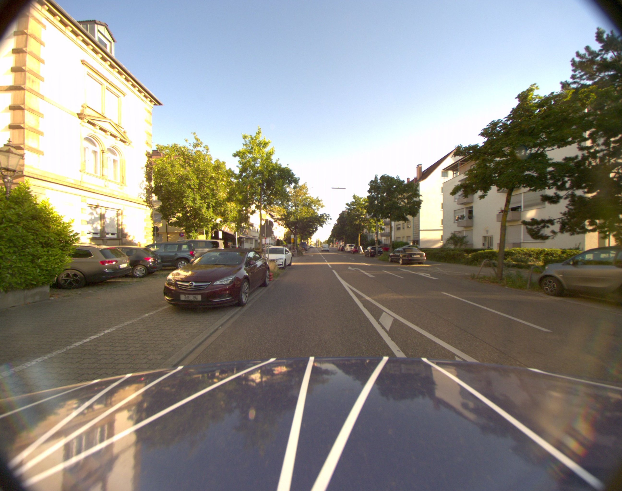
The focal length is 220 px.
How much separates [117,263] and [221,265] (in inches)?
165

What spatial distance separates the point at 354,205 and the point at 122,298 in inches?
1361

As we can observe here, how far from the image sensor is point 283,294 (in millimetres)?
7544

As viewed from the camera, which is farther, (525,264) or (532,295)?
(525,264)

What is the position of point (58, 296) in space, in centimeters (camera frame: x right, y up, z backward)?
(-784, -151, -675)

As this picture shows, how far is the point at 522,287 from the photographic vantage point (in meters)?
7.86

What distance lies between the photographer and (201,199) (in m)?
18.7

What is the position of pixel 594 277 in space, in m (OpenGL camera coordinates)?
(7.29, -0.77, -5.65)

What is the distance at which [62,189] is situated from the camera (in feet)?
36.5

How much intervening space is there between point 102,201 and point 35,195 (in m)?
3.15

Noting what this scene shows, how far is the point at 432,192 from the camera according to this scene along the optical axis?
37.0 metres

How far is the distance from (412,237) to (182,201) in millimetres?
36640

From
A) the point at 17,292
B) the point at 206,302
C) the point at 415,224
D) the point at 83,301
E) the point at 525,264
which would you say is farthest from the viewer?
the point at 415,224

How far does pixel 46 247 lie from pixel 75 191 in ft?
30.6

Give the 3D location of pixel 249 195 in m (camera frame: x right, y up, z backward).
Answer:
(-2.94, 2.44, -10.28)

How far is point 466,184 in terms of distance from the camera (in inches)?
406

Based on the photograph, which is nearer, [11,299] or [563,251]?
[11,299]

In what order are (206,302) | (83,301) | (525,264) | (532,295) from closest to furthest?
1. (206,302)
2. (83,301)
3. (532,295)
4. (525,264)

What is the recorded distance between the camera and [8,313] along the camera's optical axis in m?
4.96

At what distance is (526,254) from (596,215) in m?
8.15

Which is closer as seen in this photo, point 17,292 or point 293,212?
point 17,292

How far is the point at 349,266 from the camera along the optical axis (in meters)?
15.6

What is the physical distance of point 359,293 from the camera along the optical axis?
7.40 metres
